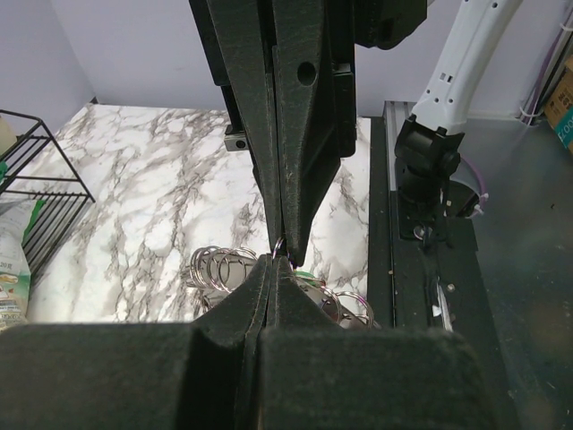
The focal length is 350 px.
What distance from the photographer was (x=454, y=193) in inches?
24.00

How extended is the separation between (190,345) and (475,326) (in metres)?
0.492

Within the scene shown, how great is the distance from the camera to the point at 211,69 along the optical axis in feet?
0.576

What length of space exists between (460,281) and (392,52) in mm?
501

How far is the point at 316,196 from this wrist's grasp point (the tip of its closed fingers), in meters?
0.045

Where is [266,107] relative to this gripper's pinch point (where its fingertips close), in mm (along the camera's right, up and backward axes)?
(-3, 67, -2)

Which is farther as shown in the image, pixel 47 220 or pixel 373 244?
pixel 47 220

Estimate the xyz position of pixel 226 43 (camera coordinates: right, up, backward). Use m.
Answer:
(-0.027, 0.075, -0.150)

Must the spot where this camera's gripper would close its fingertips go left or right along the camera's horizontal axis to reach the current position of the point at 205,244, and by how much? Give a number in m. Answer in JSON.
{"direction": "left", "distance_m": 0.126}

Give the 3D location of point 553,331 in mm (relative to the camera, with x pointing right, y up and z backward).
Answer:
(331, -141, -433)

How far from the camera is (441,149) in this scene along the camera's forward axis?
48.1 cm

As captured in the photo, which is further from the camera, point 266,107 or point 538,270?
point 538,270

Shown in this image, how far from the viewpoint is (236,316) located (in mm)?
83

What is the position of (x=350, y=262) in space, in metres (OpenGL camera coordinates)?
(0.091, -0.065, -0.520)

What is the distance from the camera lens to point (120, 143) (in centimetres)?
75.4

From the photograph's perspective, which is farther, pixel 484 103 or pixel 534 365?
pixel 484 103

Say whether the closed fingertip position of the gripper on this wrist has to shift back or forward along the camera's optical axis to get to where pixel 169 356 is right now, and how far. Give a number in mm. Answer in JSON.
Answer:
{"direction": "back", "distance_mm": 117}

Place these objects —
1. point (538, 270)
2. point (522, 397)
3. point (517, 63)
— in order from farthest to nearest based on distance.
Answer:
point (517, 63), point (538, 270), point (522, 397)

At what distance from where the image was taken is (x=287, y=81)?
0.486ft

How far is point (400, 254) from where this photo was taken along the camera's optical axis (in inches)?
20.69

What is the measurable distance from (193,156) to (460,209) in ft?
1.671

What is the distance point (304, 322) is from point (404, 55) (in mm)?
787

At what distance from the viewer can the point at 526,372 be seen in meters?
0.403

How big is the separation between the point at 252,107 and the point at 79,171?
2.225 ft

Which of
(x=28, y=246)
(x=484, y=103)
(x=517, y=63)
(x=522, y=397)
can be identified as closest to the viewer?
(x=522, y=397)

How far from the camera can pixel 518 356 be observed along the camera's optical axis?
415 millimetres

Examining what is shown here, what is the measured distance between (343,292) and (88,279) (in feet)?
1.234
